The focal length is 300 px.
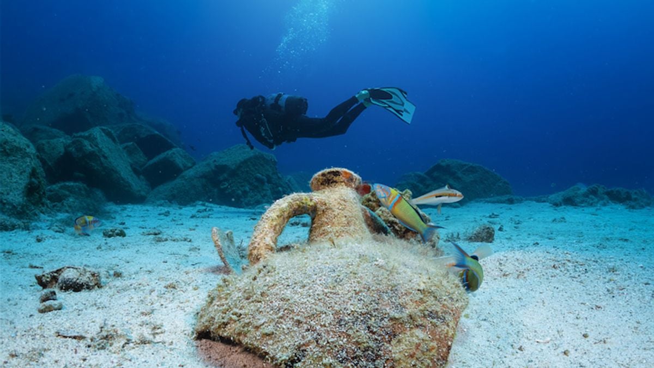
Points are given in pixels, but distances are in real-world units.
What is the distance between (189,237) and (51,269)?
2.72 m

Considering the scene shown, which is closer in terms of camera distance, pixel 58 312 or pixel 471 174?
pixel 58 312

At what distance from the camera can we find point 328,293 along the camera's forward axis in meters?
1.76

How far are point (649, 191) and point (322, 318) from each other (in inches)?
1990

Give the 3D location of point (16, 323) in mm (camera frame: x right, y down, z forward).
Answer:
(-2204, 989, 2158)

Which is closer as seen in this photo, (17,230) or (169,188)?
(17,230)

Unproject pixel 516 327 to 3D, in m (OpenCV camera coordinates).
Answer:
(1.49, 1.13, 2.38)

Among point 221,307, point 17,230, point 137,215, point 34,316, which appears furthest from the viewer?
point 137,215

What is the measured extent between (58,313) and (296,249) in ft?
6.24

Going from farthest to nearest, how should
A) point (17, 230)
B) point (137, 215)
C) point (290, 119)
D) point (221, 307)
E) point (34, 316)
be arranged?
point (290, 119)
point (137, 215)
point (17, 230)
point (34, 316)
point (221, 307)

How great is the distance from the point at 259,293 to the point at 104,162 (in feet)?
34.2

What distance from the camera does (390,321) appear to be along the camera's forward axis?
162cm

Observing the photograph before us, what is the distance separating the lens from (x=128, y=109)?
23.8m

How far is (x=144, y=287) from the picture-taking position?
304 cm

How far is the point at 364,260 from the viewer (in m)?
2.06

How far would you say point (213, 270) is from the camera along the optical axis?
145 inches

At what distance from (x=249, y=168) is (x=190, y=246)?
8.00 m

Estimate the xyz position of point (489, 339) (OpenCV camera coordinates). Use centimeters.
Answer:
(119, 113, 222)

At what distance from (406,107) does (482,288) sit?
7.34 m

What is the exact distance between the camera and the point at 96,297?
2.74m

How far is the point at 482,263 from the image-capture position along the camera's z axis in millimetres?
4004

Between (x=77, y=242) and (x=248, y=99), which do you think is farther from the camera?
(x=248, y=99)

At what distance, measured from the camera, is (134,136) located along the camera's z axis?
51.1 feet
